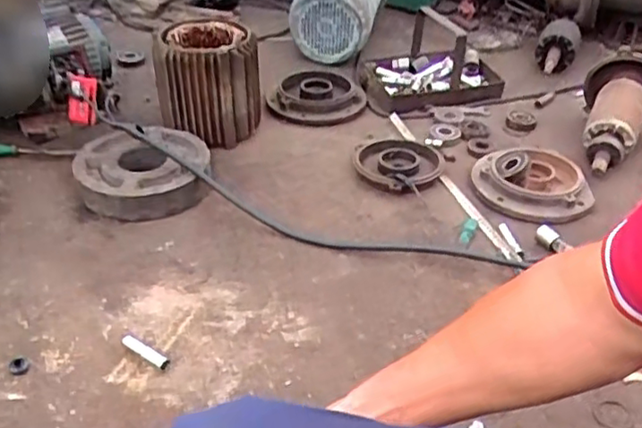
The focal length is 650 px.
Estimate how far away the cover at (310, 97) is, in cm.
149.3
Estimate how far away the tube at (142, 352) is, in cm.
94.6
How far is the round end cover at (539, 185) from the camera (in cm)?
125.6
